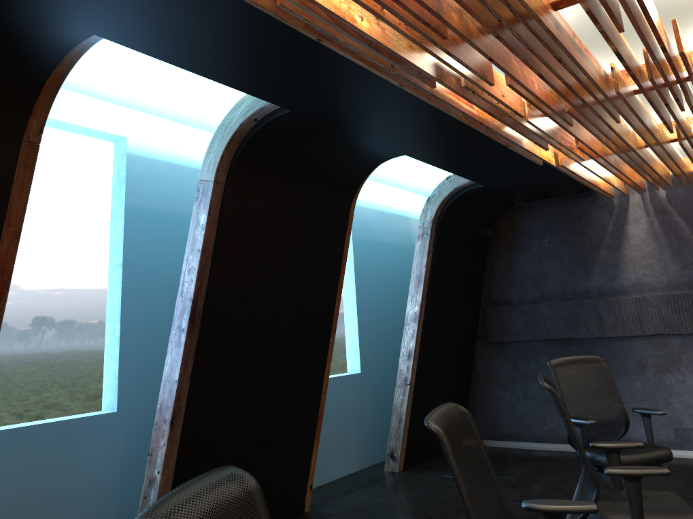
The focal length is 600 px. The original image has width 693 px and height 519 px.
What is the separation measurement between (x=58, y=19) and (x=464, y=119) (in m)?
2.59

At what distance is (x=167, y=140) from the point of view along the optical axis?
5.44m

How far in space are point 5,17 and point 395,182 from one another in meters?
6.28

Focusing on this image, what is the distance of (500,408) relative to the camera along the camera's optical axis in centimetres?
808

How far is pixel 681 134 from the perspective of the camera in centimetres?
511

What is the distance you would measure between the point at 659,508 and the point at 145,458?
364 centimetres

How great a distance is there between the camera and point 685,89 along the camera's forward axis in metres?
3.72

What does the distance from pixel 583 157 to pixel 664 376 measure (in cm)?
311

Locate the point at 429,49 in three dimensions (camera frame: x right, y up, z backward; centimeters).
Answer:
(43, 107, -295)

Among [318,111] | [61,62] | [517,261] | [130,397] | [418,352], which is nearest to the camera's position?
[61,62]

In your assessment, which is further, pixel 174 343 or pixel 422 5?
pixel 174 343

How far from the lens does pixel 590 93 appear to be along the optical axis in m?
3.70

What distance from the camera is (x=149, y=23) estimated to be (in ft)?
9.00

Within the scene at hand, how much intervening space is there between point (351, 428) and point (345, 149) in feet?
12.0

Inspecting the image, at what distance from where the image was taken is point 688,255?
6847 millimetres

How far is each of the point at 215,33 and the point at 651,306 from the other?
6130 millimetres

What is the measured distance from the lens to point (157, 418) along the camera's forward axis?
4424mm

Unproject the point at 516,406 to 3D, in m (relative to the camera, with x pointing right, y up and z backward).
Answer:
(2.17, -1.85, -7.96)

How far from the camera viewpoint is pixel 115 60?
4197mm

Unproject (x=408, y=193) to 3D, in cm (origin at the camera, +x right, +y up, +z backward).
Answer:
(95, 101, -906)

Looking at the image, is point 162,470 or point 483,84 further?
point 162,470

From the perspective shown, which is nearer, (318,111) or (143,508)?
(318,111)

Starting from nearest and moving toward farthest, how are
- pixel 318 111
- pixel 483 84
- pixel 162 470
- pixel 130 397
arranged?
pixel 483 84 < pixel 318 111 < pixel 162 470 < pixel 130 397
